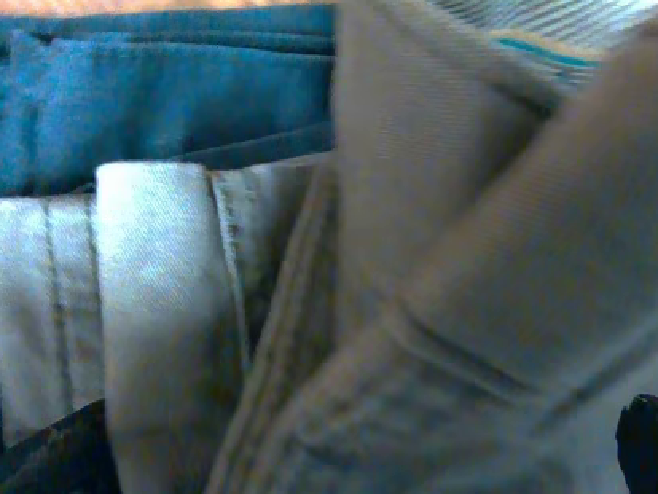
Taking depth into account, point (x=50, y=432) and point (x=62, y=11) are 12.6 centimeters apart.
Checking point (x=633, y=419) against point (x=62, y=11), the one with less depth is point (x=633, y=419).
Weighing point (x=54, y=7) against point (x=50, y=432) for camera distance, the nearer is point (x=50, y=432).
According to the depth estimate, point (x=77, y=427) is 8.4 centimeters from the camera.
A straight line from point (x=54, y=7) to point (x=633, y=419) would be 17.9 centimeters long.
